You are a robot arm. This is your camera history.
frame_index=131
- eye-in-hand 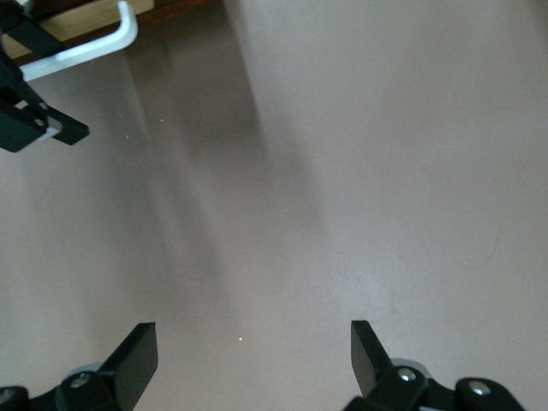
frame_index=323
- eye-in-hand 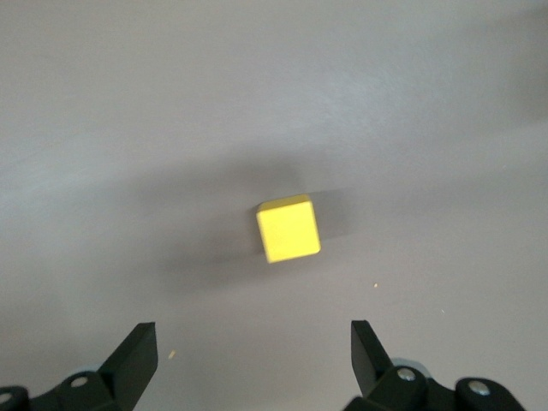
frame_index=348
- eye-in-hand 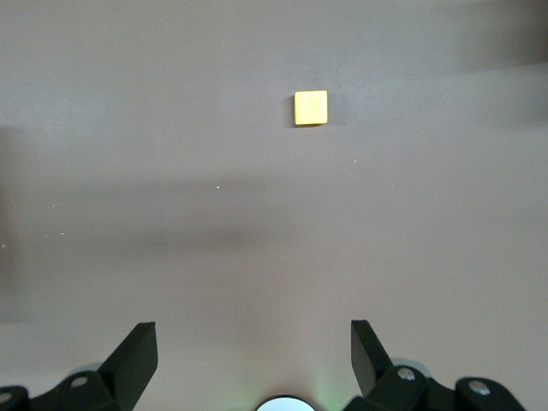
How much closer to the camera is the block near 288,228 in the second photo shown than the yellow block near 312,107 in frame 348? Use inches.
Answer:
8.6 inches
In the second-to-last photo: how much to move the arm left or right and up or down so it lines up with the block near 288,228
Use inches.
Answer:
0.9 inches right; 0.9 inches up
